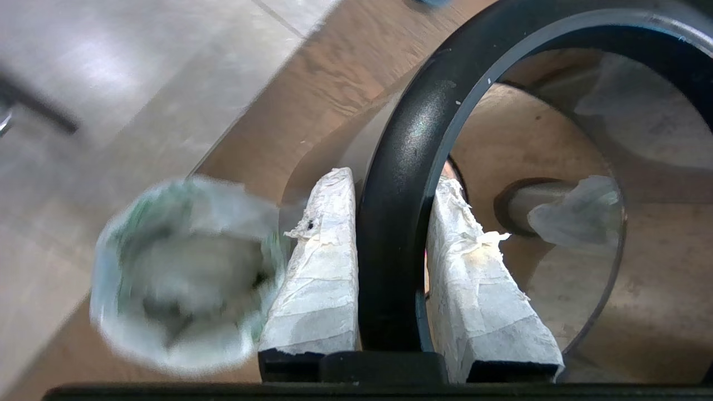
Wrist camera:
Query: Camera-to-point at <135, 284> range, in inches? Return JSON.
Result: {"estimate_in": 16.7}
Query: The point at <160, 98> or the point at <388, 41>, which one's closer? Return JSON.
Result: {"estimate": "point at <160, 98>"}
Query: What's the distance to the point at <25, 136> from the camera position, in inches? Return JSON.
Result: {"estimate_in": 25.3}
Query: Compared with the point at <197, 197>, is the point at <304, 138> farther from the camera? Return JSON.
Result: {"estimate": true}
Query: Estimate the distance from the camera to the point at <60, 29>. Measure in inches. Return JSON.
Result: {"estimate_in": 27.4}
